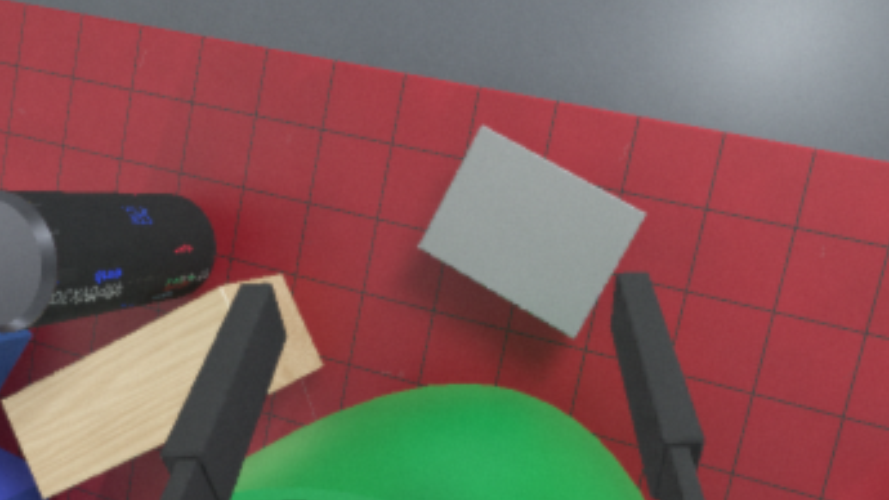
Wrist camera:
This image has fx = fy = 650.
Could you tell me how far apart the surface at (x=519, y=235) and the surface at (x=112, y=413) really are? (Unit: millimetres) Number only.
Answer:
244
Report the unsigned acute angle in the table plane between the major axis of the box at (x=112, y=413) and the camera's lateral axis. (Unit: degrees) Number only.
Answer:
26
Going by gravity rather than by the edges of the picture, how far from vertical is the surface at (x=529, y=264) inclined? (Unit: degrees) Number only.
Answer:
90
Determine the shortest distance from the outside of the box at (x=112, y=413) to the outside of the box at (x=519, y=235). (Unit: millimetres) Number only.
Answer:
95
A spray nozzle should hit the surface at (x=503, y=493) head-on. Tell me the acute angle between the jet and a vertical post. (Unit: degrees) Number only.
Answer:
89
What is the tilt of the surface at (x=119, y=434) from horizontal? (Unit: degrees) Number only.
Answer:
0
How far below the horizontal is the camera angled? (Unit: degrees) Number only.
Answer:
73
